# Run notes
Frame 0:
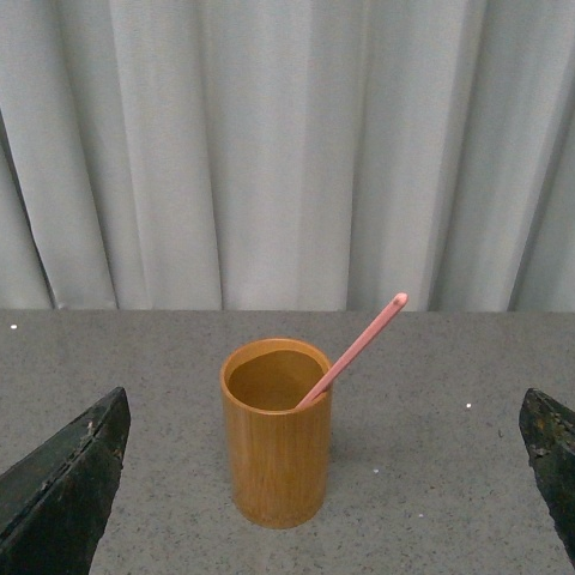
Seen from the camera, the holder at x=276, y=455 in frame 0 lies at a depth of 33 cm.
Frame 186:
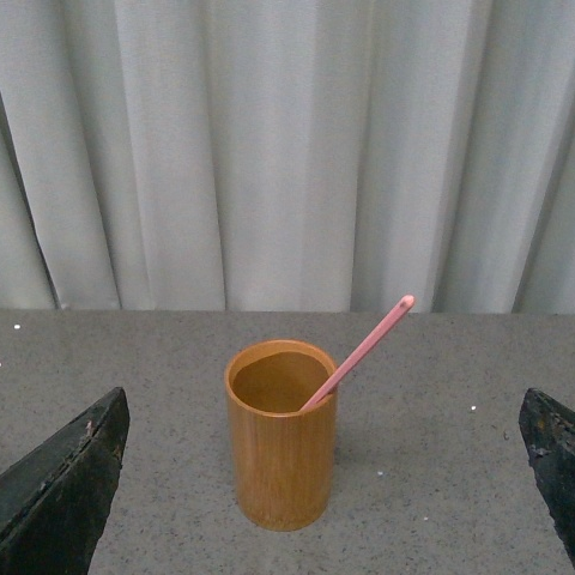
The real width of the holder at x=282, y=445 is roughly 7 cm.
